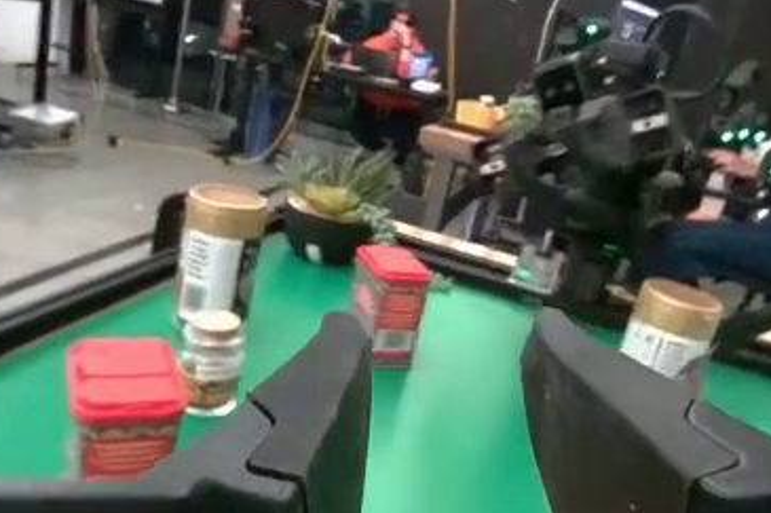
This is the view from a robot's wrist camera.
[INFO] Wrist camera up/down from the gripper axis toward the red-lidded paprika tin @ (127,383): down
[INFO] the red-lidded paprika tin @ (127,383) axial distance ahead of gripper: 17 cm
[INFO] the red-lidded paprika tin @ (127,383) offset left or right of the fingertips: 12 cm to the left
